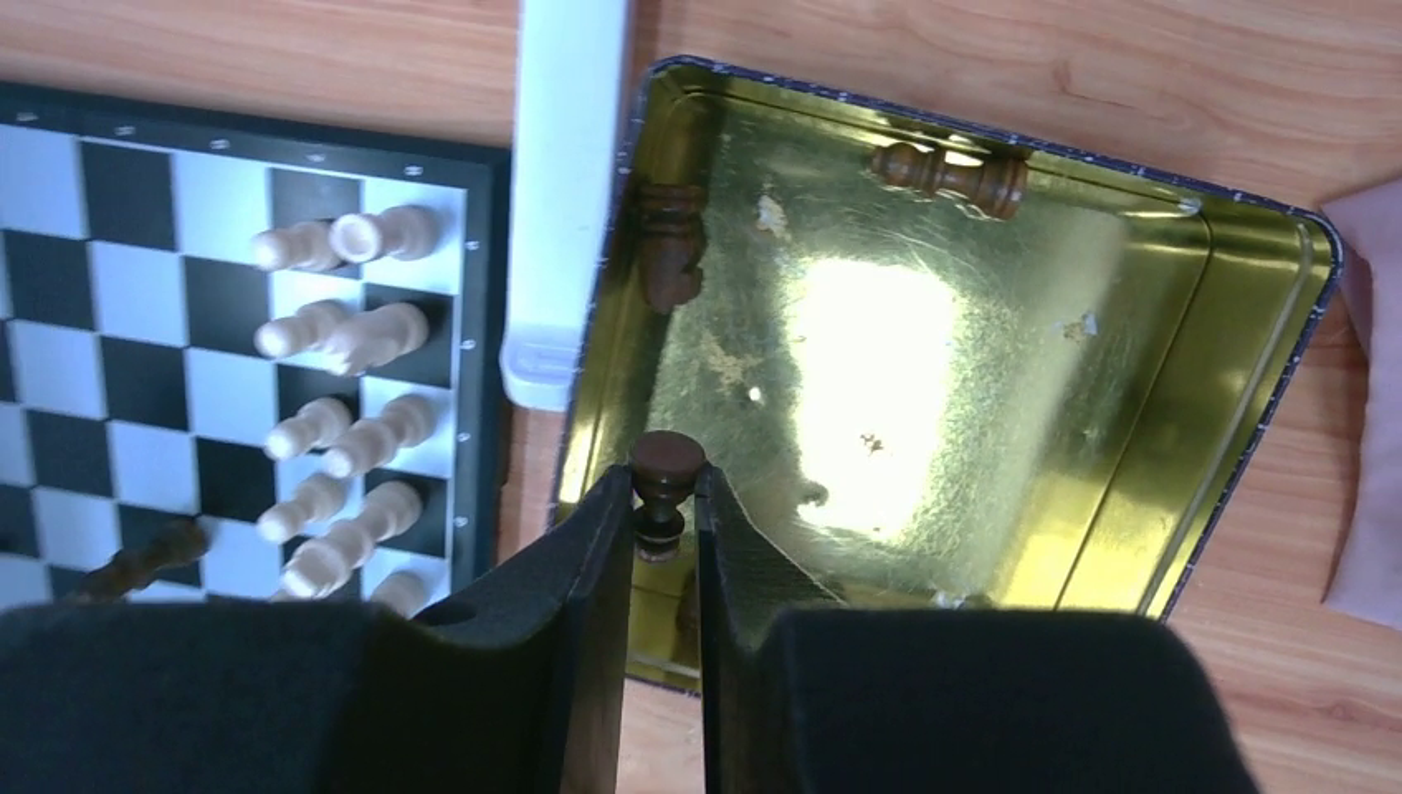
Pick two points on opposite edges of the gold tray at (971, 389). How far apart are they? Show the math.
True size ≈ 18.5 cm
Opposite edges: (599, 285), (1251, 448)
Size in the image = √((1251 − 599)² + (448 − 285)²) = 672 px
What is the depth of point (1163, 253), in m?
0.211
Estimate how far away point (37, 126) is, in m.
0.224
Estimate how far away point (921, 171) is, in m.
0.198
